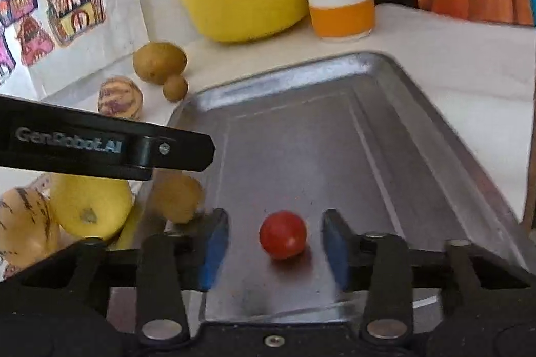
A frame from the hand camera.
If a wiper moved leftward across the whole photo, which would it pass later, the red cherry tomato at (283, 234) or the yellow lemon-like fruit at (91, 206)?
the yellow lemon-like fruit

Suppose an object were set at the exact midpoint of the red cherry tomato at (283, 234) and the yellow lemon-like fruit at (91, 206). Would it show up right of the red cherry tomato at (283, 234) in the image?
no

